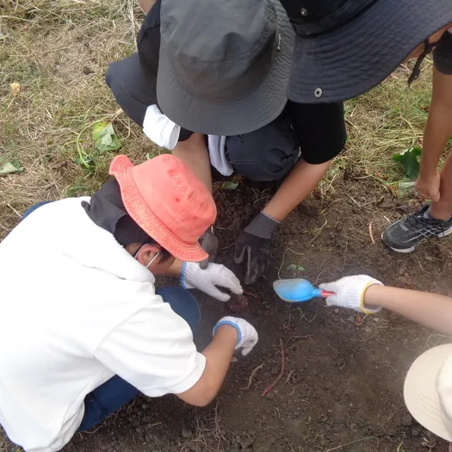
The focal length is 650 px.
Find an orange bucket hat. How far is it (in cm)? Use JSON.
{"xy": [166, 202], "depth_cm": 136.2}
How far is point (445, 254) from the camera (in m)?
1.886
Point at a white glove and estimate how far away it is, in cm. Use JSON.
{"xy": [351, 293], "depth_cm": 162.7}
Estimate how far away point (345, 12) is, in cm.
112.3
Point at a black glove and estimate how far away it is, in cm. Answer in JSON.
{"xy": [255, 246], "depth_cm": 180.5}
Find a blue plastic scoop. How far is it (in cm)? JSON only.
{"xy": [298, 290], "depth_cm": 173.9}
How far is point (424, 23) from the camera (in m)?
1.105
